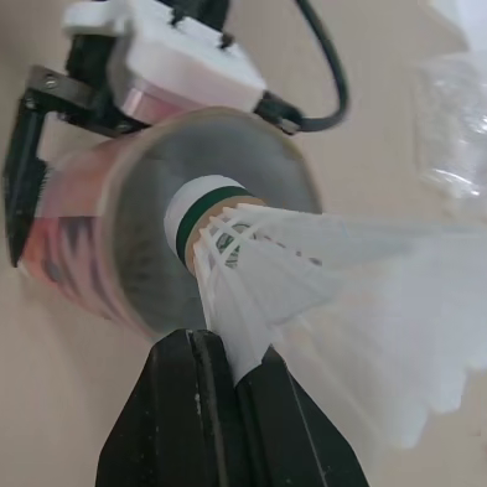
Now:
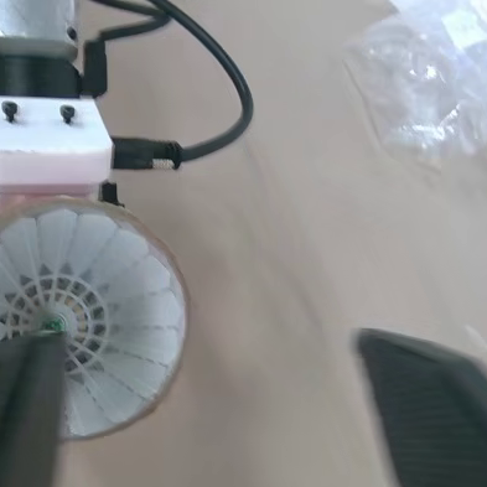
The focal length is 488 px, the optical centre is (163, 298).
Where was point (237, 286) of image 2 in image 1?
hidden
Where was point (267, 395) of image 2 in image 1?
hidden
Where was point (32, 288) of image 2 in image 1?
moved
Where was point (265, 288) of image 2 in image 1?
hidden
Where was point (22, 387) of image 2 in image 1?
on the gripper
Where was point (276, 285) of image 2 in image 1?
hidden
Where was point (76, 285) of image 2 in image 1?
moved
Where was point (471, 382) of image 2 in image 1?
on the gripper
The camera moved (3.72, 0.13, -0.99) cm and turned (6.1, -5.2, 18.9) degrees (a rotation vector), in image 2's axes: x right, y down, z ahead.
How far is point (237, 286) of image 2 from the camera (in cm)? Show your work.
In image 1: hidden, so can't triangulate
Depth ~ 34.3 cm
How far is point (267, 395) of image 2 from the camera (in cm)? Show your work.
In image 1: hidden, so can't triangulate
Depth ~ 30.0 cm
